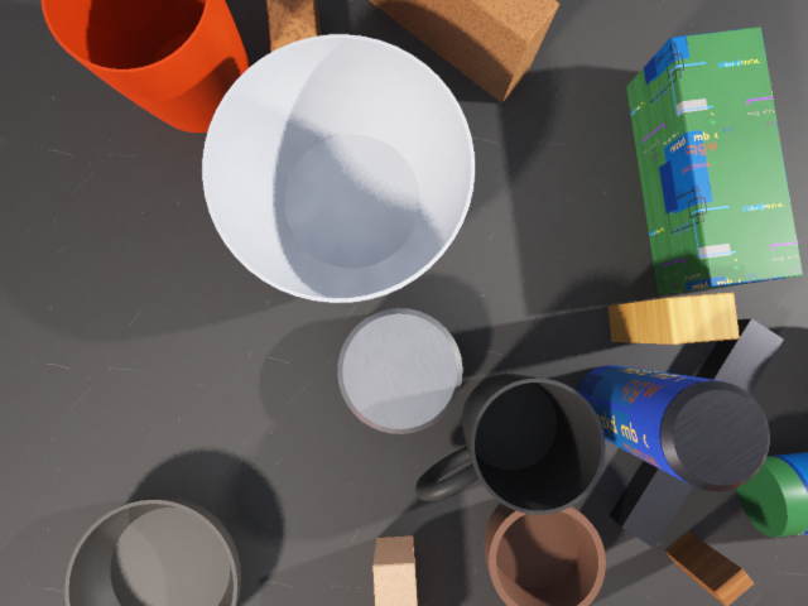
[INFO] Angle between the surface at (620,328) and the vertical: 0 degrees
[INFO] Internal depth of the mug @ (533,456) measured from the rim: 7.6 centimeters
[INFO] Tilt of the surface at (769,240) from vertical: 90 degrees
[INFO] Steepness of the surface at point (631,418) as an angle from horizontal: 90 degrees
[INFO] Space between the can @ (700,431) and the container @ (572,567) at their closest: 5.0 centimeters
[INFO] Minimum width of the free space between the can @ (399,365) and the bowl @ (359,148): 1.7 centimeters
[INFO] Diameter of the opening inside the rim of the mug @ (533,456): 7.3 centimeters
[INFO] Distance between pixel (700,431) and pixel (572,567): 17.9 centimeters
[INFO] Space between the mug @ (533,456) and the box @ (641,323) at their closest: 5.7 centimeters
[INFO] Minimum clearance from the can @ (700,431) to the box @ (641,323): 1.7 centimeters
